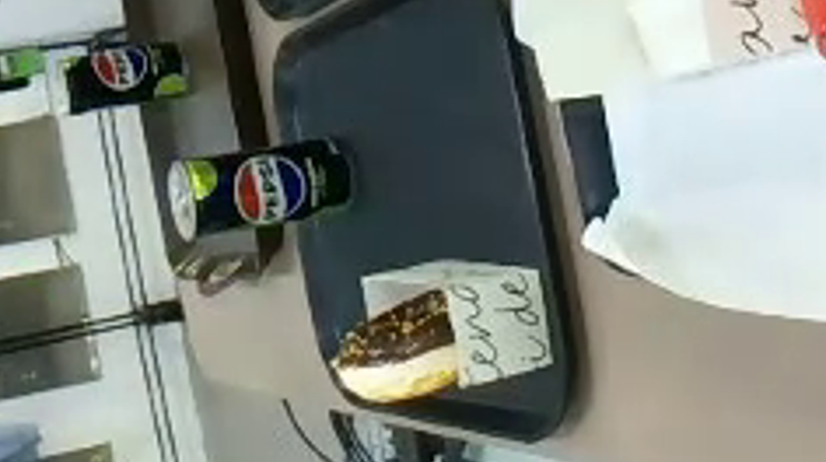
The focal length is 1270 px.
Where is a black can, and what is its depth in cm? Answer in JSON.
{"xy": [134, 75], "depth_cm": 109.5}
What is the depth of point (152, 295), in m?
3.549
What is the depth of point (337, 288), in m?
0.891
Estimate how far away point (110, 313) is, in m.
3.487
